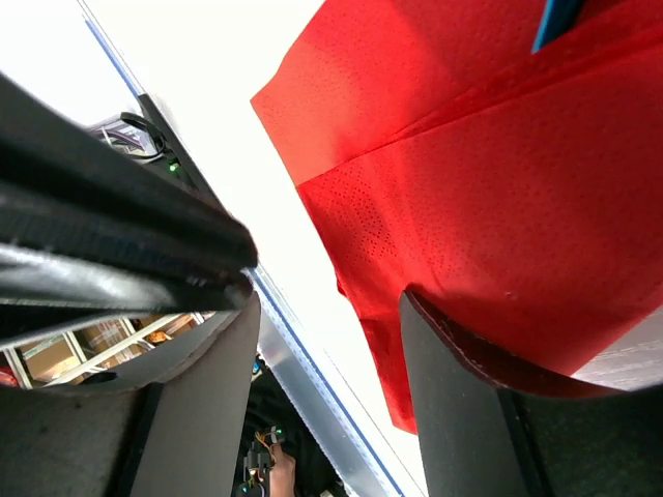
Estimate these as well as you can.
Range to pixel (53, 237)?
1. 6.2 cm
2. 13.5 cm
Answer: 1
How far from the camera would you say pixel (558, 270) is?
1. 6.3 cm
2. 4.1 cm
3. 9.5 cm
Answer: 3
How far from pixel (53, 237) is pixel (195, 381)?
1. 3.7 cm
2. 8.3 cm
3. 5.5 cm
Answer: 1
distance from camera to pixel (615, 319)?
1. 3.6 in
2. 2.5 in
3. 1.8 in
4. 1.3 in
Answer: 1
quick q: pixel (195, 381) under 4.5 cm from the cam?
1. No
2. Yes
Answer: 1
